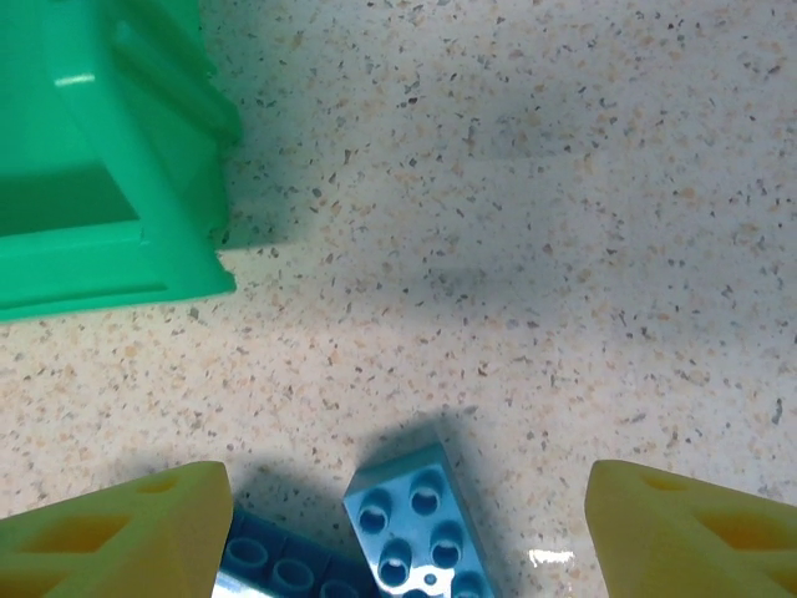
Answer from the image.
A vertical partition drawn in the image halfway between the dark brick located at column 289, row 564 and the pale brick located at column 417, row 530 splits the picture in two. Which part holds the dark brick located at column 289, row 564: right or left? Format: JSON Answer: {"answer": "left"}
A speaker who always confuses left and right asks for 'the right one' of the pale brick located at column 417, row 530 and the dark brick located at column 289, row 564 in this picture. Which do they actually want, the pale brick located at column 417, row 530 or the dark brick located at column 289, row 564? Format: JSON Answer: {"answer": "the dark brick"}
